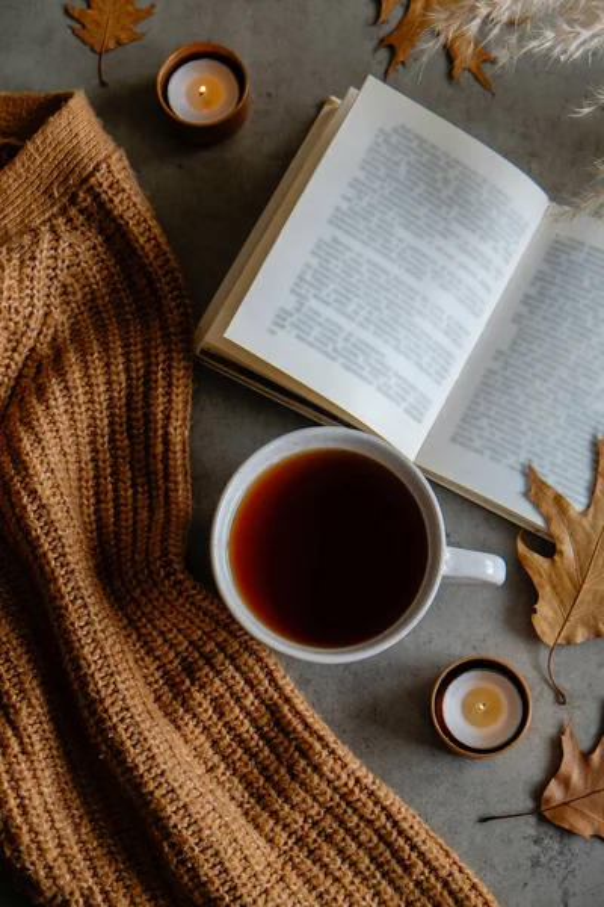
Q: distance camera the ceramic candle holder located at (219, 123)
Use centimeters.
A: 72.3 centimeters.
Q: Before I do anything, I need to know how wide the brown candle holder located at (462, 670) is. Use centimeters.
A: 4.9 centimeters.
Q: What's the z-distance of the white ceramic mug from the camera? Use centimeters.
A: 66.2 centimeters.
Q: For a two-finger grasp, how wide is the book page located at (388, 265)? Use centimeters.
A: 10.9 centimeters.
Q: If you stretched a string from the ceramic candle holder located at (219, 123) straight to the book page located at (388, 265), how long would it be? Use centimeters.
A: 11.1 centimeters.
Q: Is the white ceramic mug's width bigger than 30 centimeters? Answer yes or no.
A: No.
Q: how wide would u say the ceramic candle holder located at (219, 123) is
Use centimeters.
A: 5.1 centimeters.
